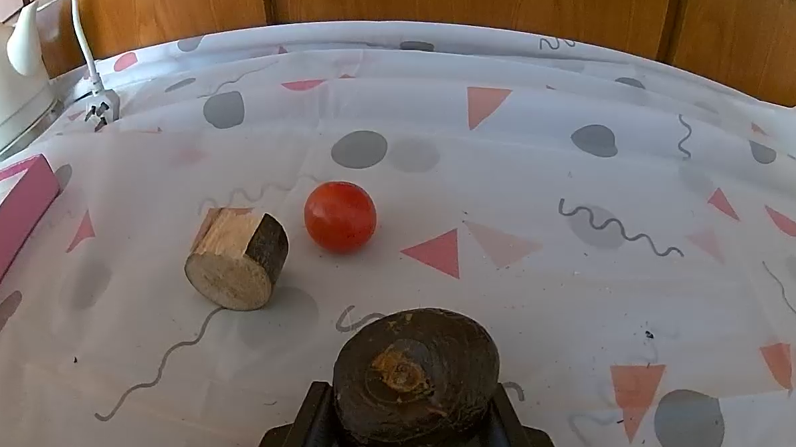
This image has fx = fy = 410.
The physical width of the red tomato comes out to 2.9 cm.
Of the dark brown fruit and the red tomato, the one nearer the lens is the dark brown fruit.
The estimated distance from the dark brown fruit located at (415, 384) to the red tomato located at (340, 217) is 7.9 cm.
